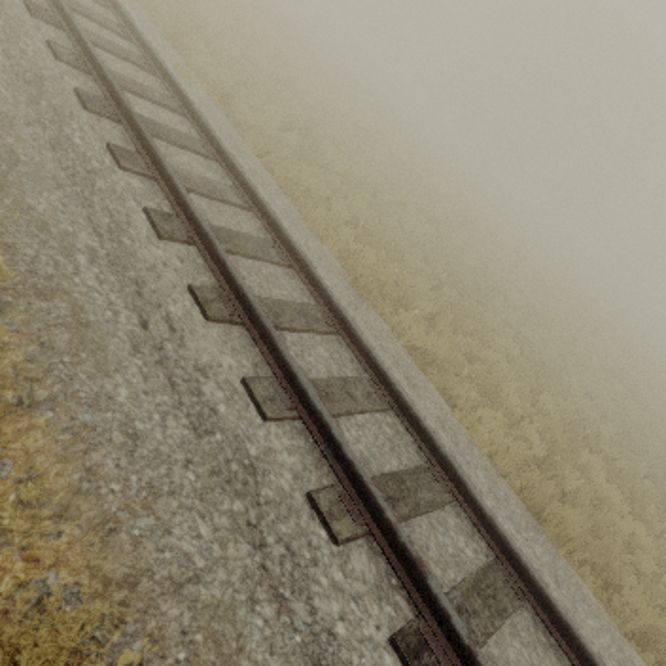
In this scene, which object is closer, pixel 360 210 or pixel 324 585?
pixel 324 585

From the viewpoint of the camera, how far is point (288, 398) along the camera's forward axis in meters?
5.23

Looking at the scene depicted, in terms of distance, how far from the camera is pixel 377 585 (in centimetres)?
444

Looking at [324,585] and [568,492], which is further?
[568,492]

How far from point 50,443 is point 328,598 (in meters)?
2.00

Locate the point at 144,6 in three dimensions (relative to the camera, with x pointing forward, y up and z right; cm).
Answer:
(1318, 743, -425)

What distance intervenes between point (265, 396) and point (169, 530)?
58.7 inches

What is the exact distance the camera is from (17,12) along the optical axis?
24.4 feet

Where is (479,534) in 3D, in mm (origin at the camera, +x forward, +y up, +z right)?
(5917, -1875, 1401)

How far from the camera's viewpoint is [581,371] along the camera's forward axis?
15.5 m

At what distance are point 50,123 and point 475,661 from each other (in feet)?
20.2

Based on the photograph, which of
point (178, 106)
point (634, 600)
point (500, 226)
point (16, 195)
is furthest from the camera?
point (500, 226)

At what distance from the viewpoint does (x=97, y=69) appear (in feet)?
24.4

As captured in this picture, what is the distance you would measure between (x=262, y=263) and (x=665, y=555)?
28.8 feet

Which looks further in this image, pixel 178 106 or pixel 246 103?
pixel 246 103

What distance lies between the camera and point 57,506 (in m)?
3.58

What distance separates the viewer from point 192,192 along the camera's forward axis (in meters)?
7.03

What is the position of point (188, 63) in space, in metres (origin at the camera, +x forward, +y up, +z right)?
(12.52, 5.80, -3.08)

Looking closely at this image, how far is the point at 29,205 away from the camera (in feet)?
16.6

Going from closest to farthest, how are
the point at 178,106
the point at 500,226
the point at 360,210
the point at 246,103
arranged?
1. the point at 178,106
2. the point at 360,210
3. the point at 246,103
4. the point at 500,226

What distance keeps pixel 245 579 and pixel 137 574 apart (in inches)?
27.8
